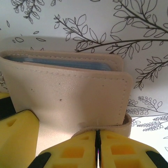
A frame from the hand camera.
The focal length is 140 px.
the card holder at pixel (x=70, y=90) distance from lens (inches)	3.0
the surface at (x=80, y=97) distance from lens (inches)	3.0
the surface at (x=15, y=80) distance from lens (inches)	3.3
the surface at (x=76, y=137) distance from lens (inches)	3.1
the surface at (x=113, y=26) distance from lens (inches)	2.7
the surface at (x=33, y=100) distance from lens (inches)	3.5
